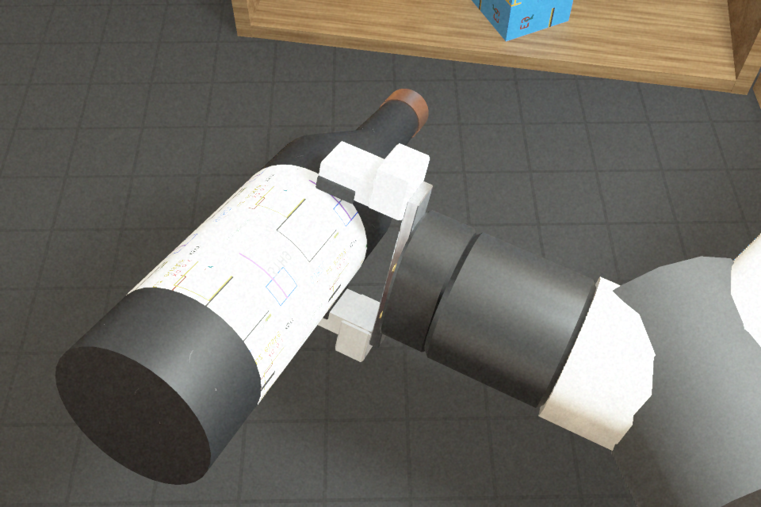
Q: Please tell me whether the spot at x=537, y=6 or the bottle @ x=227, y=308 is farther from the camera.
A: The spot at x=537, y=6, by depth.
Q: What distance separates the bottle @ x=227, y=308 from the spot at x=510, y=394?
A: I'd say 152 millimeters.
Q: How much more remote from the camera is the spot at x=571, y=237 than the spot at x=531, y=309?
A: Around 244 millimeters, I think.
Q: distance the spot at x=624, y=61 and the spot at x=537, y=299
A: Roughly 409 millimeters in a straight line.
